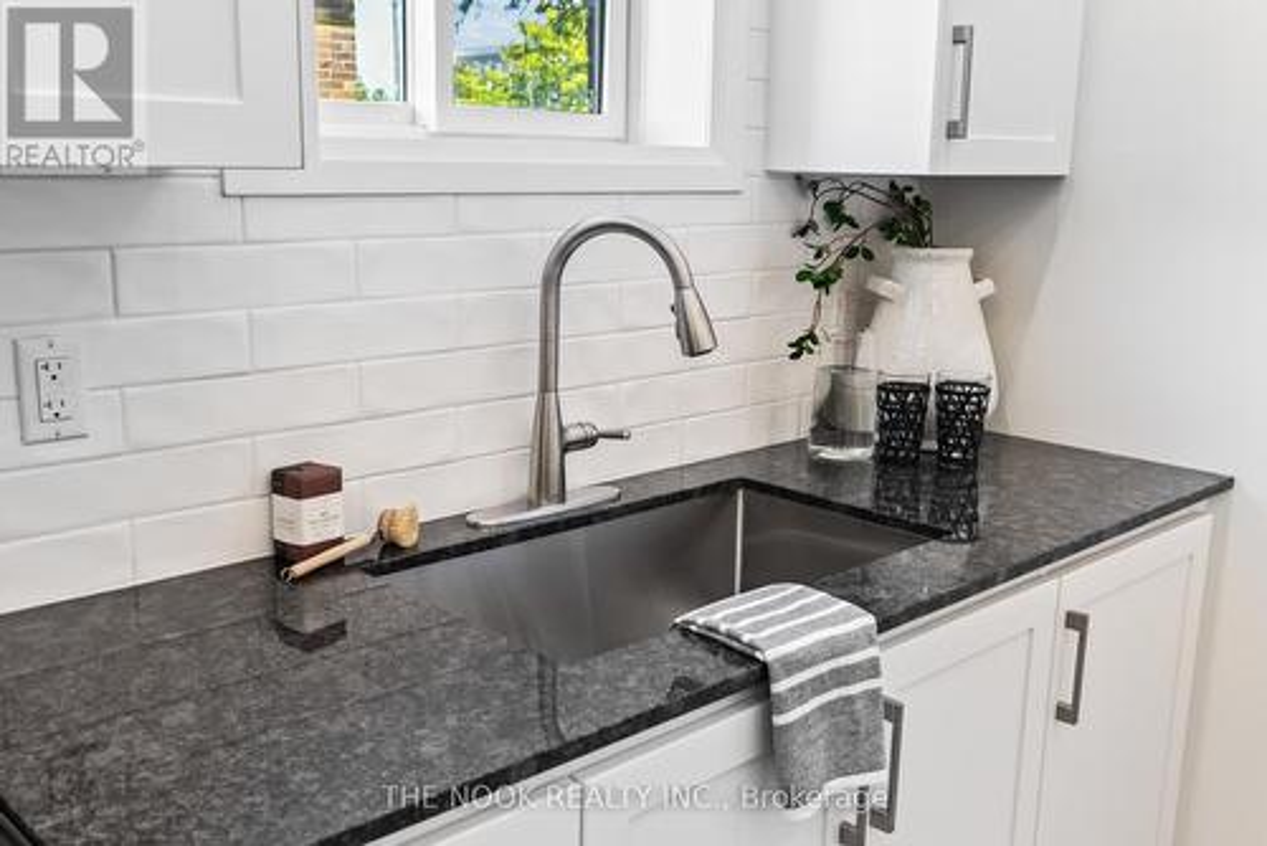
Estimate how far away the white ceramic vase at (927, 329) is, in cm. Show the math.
Edges: (891, 250), (992, 412)
Real size across the line of sight ≈ 33.5 cm
Size in the image = √((992 - 891)² + (412 - 250)²) = 191 px
Focal length ≈ 1220 px
Depth = focal length · real size / size in the image = 1220 · 33.5 / 191 = 214.0 cm
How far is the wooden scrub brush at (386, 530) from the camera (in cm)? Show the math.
Edges: (282, 569), (420, 529)
Real size across the line of sight ≈ 18.5 cm
Size in the image = √((420 - 282)² + (569 - 529)²) = 144 px
Depth = focal length · real size / size in the image = 1220 · 18.5 / 144 = 156.7 cm
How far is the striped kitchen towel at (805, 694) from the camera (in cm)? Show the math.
Edges: (756, 587), (877, 787)
Real size across the line of sight ≈ 24.2 cm
Size in the image = √((877 - 756)² + (787 - 587)²) = 234 px
Depth = focal length · real size / size in the image = 1220 · 24.2 / 234 = 126.2 cm
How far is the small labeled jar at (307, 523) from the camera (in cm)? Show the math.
Edges: (303, 462), (303, 560)
Real size across the line of sight ≈ 12.0 cm
Size in the image = 560 - 462 = 98 px
Depth = focal length · real size / size in the image = 1220 · 12.0 / 98 = 149.4 cm
